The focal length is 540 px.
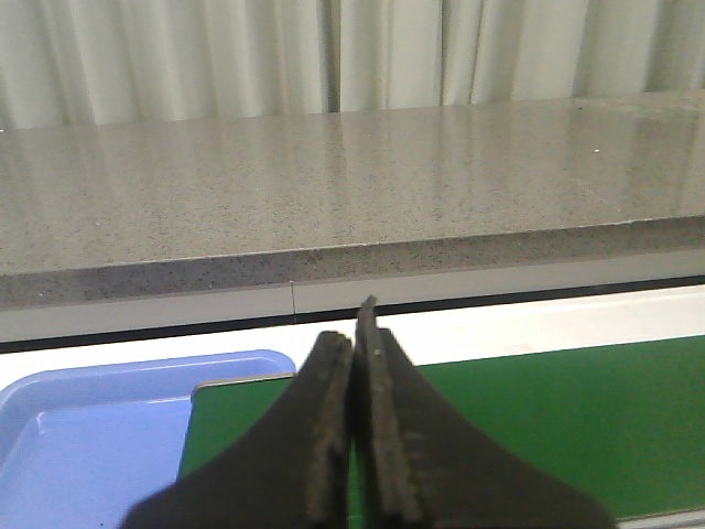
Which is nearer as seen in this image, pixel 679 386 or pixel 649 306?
pixel 679 386

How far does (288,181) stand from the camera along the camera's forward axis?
76.3 cm

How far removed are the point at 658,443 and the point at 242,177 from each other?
60.1cm

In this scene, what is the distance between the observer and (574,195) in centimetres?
65.7

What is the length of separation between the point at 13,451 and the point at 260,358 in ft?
0.71

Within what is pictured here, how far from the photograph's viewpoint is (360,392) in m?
0.10

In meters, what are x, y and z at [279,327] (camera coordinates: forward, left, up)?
(0.609, 0.084, -0.099)

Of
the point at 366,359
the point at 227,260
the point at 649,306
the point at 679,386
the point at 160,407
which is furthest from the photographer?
the point at 649,306

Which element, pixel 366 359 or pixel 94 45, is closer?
pixel 366 359

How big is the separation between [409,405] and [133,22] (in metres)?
1.14

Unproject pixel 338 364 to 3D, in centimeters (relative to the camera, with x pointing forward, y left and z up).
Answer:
(9.9, 0.3, -2.3)

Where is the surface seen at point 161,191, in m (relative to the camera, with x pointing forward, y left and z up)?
(0.743, 0.263, 0.067)

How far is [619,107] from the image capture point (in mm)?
1043

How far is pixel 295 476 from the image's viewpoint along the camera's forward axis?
0.07m

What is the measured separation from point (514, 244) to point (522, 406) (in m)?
0.24

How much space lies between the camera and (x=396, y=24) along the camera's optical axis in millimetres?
1064

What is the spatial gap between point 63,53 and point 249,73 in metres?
0.36

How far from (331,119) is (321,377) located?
1.03 m

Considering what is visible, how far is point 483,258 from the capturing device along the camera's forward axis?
0.59m

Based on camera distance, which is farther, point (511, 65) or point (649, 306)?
point (511, 65)

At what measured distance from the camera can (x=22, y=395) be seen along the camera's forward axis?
484 mm

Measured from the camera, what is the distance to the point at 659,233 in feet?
1.97

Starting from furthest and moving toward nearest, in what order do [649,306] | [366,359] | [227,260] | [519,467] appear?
[649,306] > [227,260] > [366,359] > [519,467]
